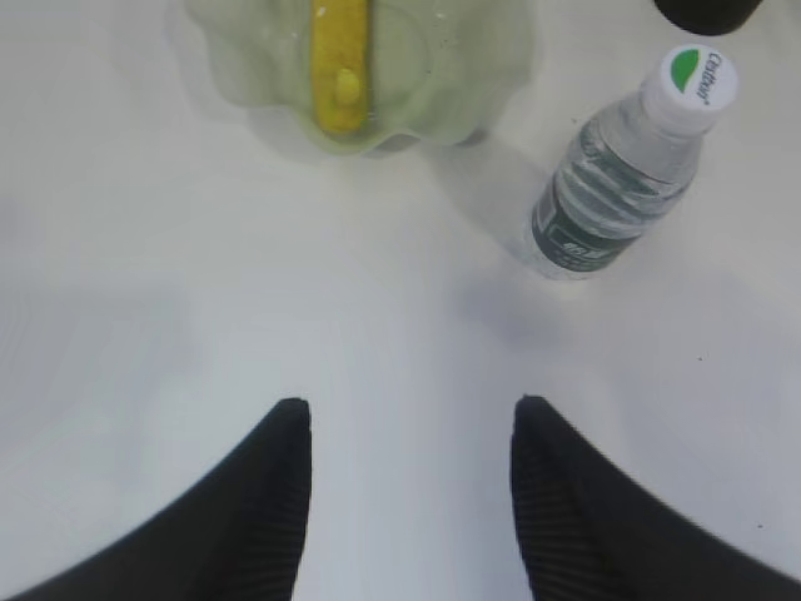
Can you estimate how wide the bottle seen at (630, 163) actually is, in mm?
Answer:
57 millimeters
